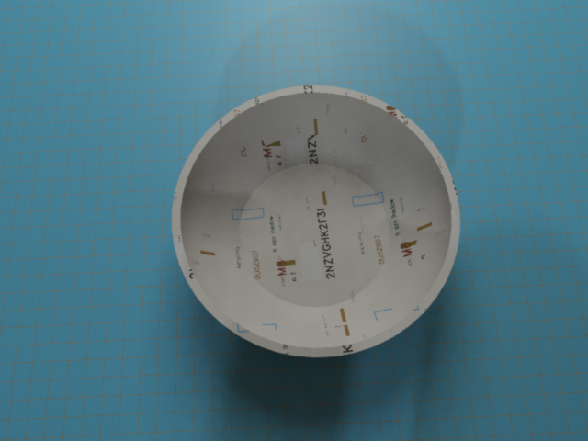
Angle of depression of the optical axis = 71 deg
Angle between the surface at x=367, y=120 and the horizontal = 64 deg
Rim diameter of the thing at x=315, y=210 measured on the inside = 127 mm
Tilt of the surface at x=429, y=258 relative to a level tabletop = 57 deg
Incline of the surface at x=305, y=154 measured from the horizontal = 34 deg
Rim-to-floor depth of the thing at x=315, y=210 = 33 mm
